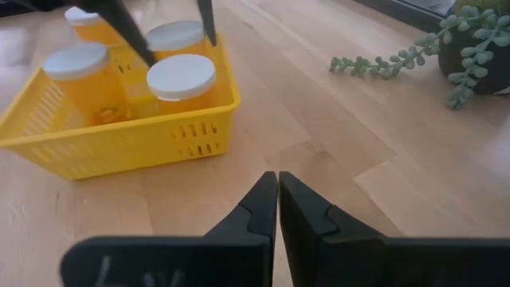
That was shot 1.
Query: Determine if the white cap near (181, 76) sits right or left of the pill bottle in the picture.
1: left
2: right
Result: 2
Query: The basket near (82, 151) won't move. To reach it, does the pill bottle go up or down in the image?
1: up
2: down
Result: 2
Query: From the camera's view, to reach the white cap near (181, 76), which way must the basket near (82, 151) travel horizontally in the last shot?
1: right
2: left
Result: 1
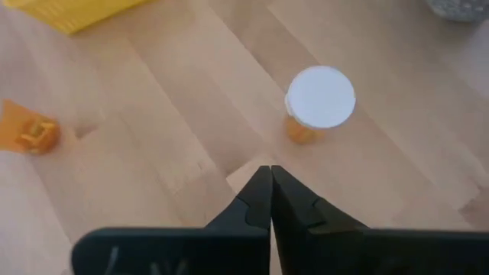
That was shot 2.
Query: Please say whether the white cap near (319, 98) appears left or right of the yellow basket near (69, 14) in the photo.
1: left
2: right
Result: 2
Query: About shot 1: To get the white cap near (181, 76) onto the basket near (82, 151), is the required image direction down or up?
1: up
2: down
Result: 2
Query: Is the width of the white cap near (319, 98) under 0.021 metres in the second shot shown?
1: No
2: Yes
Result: 1
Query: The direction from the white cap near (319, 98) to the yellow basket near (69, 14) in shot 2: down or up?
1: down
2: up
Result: 2
